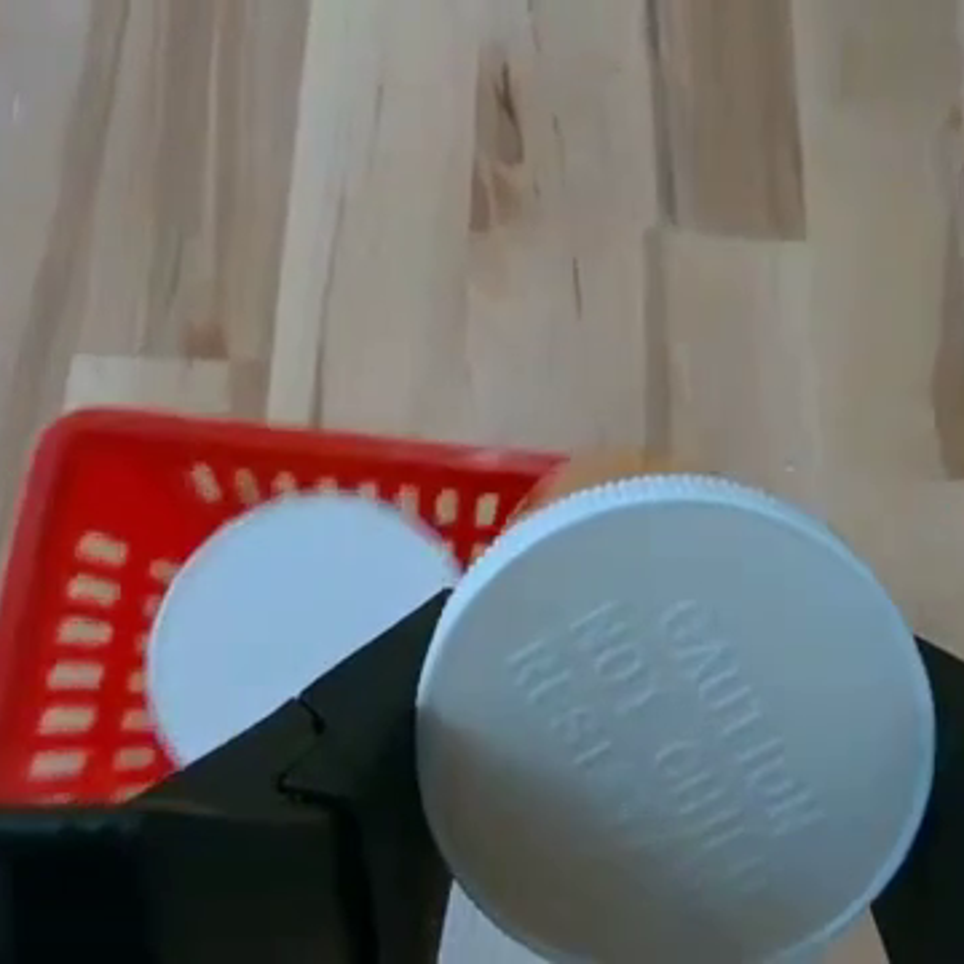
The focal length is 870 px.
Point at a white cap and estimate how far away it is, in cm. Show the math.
Pixel: (673, 705)
Endpoints: (419, 718), (930, 718)
Size in the image = 930 - 419 = 511 px
Real size ≈ 4.5 cm
Depth = focal length · real size / size in the image = 870 · 4.5 / 511 = 7.7 cm
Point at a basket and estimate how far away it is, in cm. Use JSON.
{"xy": [145, 477], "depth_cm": 13.6}
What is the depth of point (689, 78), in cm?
23.5
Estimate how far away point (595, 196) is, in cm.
22.2
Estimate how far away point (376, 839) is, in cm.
6.9
